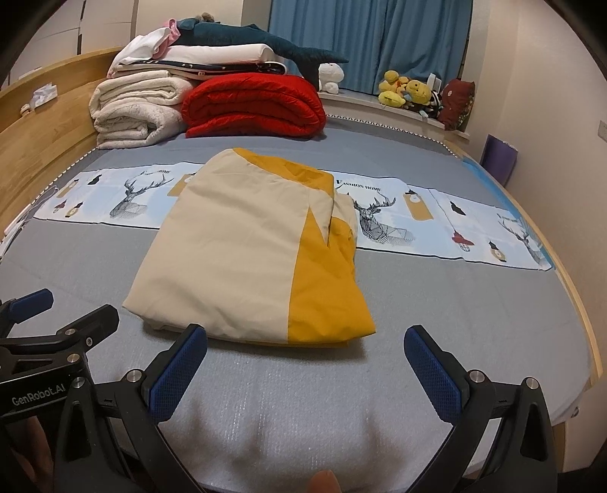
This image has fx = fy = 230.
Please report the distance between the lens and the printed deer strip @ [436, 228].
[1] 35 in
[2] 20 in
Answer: 2
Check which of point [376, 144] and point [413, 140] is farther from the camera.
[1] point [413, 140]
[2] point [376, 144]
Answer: 1
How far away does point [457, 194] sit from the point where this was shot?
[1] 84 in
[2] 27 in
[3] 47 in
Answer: 2
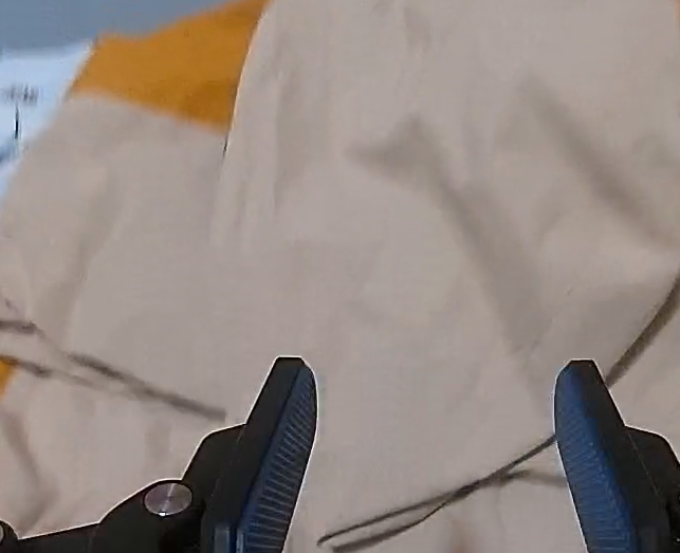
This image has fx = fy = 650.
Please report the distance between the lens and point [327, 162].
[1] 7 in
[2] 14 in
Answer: 2
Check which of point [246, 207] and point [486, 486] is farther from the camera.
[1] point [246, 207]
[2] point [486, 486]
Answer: 1
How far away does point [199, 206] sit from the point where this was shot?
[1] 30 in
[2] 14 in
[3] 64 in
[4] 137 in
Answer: 2
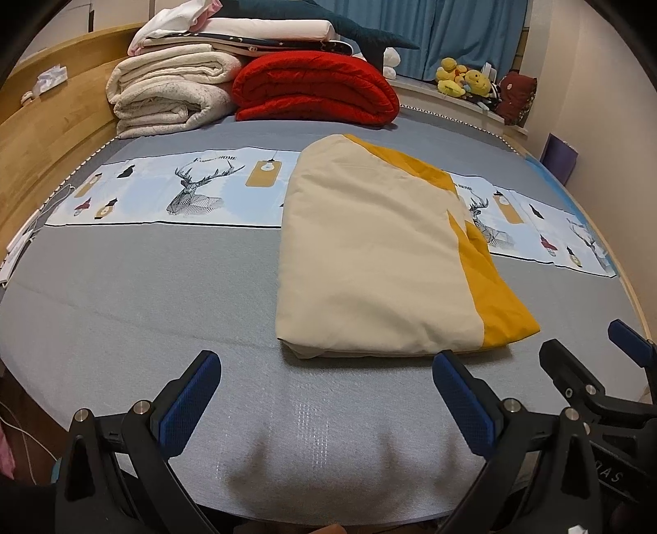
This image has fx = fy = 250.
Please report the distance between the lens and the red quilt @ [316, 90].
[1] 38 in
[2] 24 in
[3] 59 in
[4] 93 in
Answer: 2
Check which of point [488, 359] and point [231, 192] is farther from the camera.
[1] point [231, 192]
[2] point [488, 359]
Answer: 1
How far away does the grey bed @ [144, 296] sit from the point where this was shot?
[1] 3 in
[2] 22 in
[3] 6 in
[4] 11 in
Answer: 4
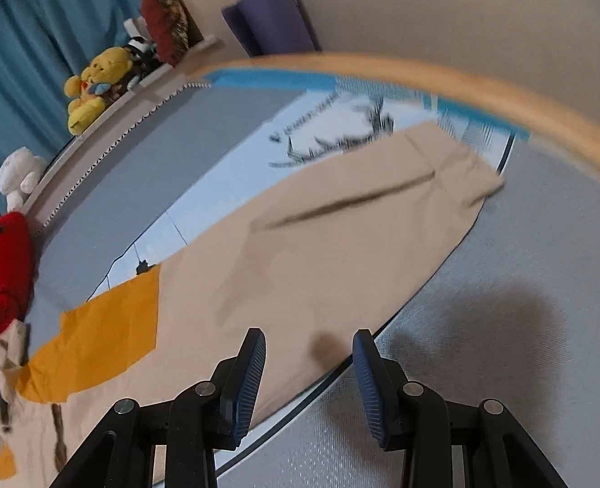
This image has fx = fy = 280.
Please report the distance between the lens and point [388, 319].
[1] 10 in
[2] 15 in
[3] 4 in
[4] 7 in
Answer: 4
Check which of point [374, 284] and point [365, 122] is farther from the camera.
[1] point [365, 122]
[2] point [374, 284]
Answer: 1
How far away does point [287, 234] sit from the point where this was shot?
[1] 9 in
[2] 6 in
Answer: 1
